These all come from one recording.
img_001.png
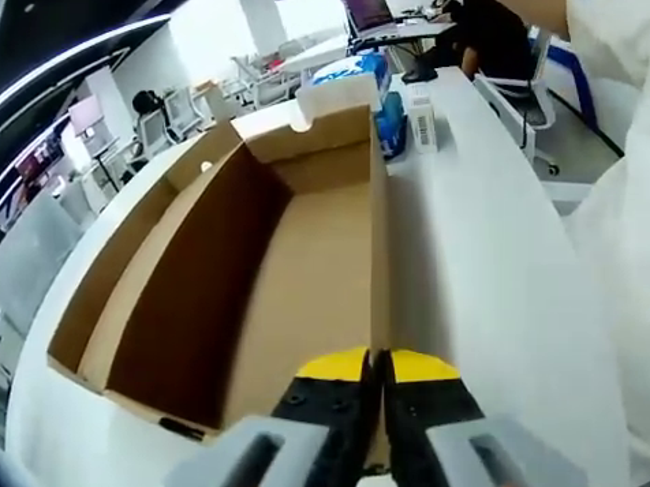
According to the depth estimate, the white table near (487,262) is 0.194 m from the camera.
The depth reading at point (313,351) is 0.193 m.
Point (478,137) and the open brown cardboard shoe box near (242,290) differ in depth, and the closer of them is the open brown cardboard shoe box near (242,290).
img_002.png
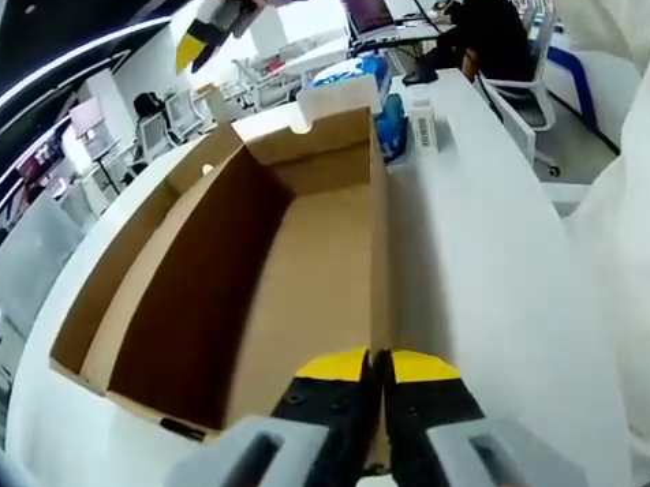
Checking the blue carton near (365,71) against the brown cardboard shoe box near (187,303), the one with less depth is the brown cardboard shoe box.
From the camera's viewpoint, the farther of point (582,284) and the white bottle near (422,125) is the white bottle near (422,125).
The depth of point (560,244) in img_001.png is 0.174 m.
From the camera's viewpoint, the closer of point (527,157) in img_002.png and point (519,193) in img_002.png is point (519,193) in img_002.png.
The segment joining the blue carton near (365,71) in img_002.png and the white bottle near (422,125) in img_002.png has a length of 0.097 m.
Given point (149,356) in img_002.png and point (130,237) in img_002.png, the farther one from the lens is point (130,237) in img_002.png.
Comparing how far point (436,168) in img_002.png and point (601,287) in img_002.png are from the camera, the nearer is point (601,287) in img_002.png.
